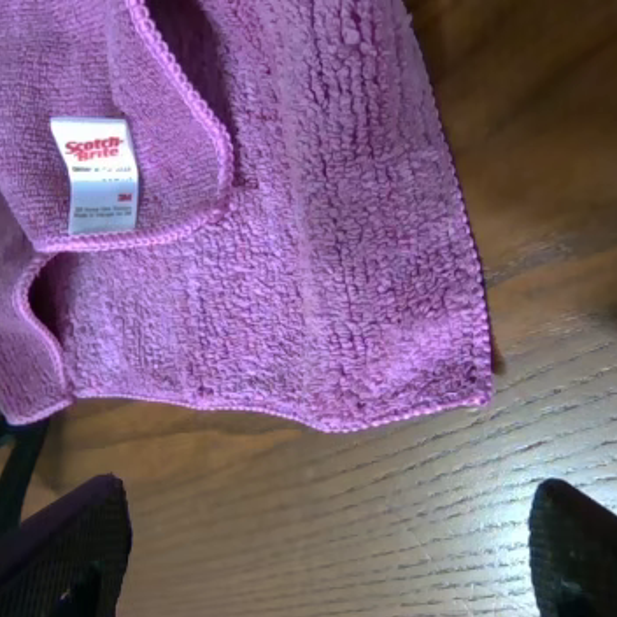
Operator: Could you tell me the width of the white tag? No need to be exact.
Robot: Probably around 2 centimeters.
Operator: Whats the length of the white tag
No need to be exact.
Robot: It's about 3 centimeters long.
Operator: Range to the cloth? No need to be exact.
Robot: The camera is 16 centimeters from the cloth.
